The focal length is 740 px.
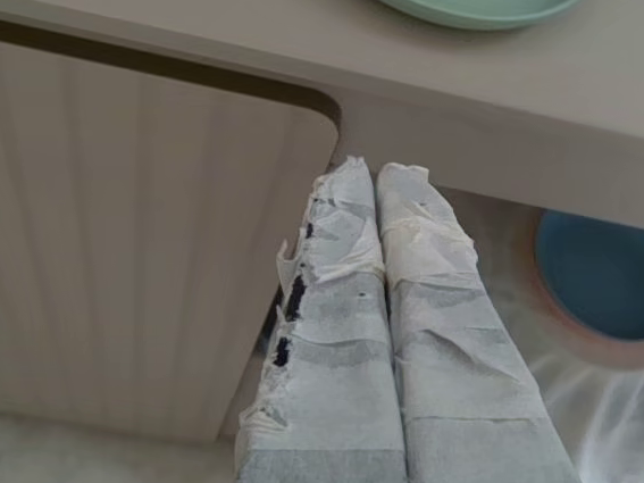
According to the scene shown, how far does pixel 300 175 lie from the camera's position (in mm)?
474

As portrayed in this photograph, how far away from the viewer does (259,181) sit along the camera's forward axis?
1.588ft

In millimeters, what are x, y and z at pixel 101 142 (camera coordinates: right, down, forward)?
(-139, -63, 467)

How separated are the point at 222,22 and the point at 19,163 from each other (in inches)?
7.48

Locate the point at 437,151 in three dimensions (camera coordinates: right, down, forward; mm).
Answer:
(70, -54, 445)

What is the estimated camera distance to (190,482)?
1166 mm

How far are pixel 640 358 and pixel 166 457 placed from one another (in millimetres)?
727

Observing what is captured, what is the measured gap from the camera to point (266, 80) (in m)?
0.420

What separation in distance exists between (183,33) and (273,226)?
0.181 metres

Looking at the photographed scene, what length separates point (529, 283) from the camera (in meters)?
0.818

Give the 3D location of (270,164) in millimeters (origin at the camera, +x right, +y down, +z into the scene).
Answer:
(-32, -49, 468)

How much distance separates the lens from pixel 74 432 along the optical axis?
3.802 feet

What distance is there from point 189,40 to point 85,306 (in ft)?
1.223

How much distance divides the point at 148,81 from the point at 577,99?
243mm

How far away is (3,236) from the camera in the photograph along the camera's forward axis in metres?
0.584

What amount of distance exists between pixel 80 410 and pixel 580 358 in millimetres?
650

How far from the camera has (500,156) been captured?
44.4 cm

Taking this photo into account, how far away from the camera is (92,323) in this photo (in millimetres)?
724

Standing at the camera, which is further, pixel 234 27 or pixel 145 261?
pixel 145 261

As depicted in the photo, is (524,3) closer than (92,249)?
Yes

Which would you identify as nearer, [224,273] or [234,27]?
[234,27]
